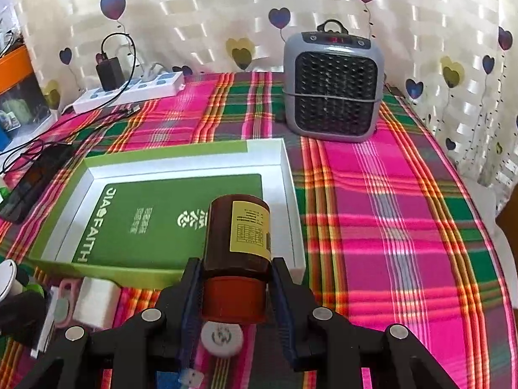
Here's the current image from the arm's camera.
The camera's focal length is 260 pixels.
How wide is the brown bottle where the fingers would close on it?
28mm

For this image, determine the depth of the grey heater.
240mm

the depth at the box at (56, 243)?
223mm

